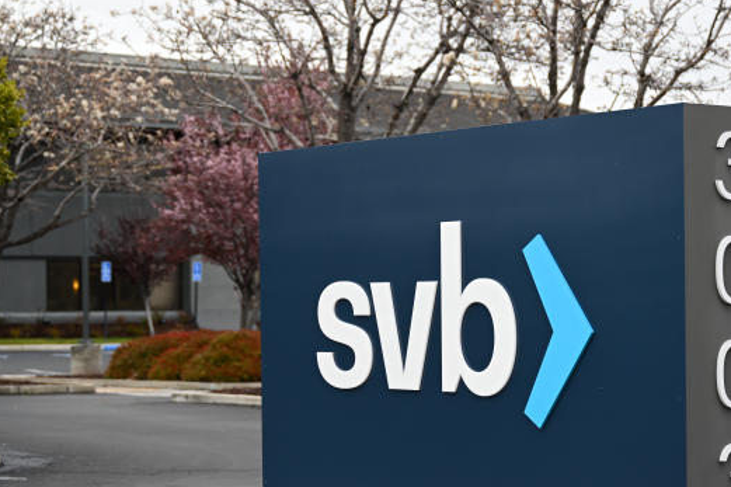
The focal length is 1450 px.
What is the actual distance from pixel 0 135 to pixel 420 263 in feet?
41.2

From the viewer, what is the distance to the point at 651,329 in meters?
6.80

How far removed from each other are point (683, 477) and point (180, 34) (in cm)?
2165

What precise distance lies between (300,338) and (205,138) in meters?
36.2

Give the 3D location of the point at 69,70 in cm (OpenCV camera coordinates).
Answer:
(-685, -399, 3434)

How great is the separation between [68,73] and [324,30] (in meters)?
9.72

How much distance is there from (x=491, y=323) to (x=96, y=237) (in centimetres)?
5680

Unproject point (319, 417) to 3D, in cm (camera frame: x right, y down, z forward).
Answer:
(-28, 106, 883)

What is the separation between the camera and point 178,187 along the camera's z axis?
135ft

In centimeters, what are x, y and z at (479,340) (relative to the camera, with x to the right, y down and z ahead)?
(61, 52, 775)

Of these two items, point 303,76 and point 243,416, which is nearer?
point 243,416

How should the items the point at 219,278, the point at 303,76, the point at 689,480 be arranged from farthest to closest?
the point at 219,278 → the point at 303,76 → the point at 689,480

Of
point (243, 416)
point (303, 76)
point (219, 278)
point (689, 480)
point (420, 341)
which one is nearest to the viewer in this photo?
point (689, 480)

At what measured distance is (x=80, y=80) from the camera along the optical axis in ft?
114

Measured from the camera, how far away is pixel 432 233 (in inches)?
316

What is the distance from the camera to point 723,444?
22.1 feet

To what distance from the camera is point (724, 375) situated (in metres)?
6.76

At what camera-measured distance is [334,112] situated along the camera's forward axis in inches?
1296

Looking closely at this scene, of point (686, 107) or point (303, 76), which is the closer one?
point (686, 107)

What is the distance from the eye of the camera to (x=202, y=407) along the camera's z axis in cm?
2602

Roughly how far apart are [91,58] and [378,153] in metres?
37.7

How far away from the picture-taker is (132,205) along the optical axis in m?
64.4

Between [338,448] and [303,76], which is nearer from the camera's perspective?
[338,448]
